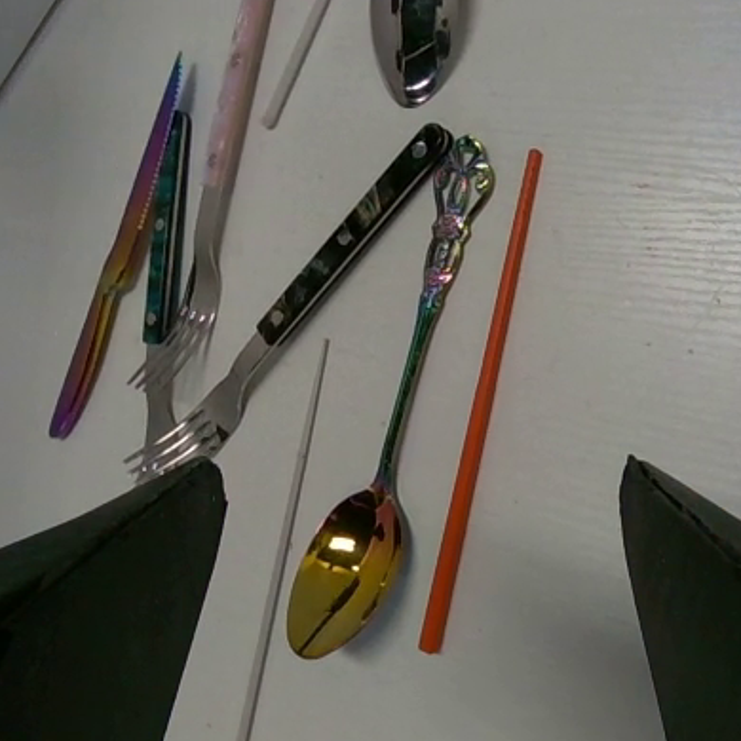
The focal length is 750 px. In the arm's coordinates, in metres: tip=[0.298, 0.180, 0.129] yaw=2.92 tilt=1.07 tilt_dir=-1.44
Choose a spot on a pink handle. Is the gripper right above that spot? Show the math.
Pink handle: pixel (255, 10)
Spot straight below the gripper: (618, 468)
Error right in the image ≈ -0.162 m
Error up in the image ≈ 0.203 m
Image right, in the arm's axes = (cos(yaw), sin(yaw)) = (cos(2.92), sin(2.92)) = (-0.976, 0.220)
Image up, in the arm's axes = (-sin(yaw), cos(yaw)) = (-0.220, -0.976)
Move = error right · image right + error up · image up = -0.162 · (-0.976, 0.220) + 0.203 · (-0.220, -0.976) = (0.113, -0.234) m
Target = tip + move = (0.298, 0.180) + (0.113, -0.234) = (0.411, -0.054) m
Distance to move = √(0.113² + (-0.234)²) = 0.260 m
Lined up (within 0.02 m)? 0.260 ≥ 0.02, so no
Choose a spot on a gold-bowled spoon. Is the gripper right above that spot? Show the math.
Gold-bowled spoon: pixel (352, 561)
Spot straight below the gripper: (618, 468)
Error right in the image ≈ -0.094 m
Error up in the image ≈ -0.035 m
Image right, in the arm's axes = (cos(yaw), sin(yaw)) = (cos(2.92), sin(2.92)) = (-0.976, 0.220)
Image up, in the arm's axes = (-sin(yaw), cos(yaw)) = (-0.220, -0.976)
Move = error right · image right + error up · image up = -0.094 · (-0.976, 0.220) + (-0.035) · (-0.220, -0.976) = (0.099, 0.013) m
Target = tip + move = (0.298, 0.180) + (0.099, 0.013) = (0.397, 0.193) m
Distance to move = √(0.099² + 0.013²) = 0.100 m
Lined up (within 0.02 m)? 0.100 ≥ 0.02, so no
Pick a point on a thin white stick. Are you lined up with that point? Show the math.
Thin white stick: pixel (297, 475)
Spot straight below the gripper: (618, 468)
Error right in the image ≈ -0.143 m
Error up in the image ≈ -0.006 m
Image right, in the arm's axes = (cos(yaw), sin(yaw)) = (cos(2.92), sin(2.92)) = (-0.976, 0.220)
Image up, in the arm's axes = (-sin(yaw), cos(yaw)) = (-0.220, -0.976)
Move = error right · image right + error up · image up = -0.143 · (-0.976, 0.220) + (-0.006) · (-0.220, -0.976) = (0.141, -0.026) m
Target = tip + move = (0.298, 0.180) + (0.141, -0.026) = (0.439, 0.154) m
Distance to move = √(0.141² + (-0.026)²) = 0.143 m
Lined up (within 0.02 m)? 0.143 ≥ 0.02, so no
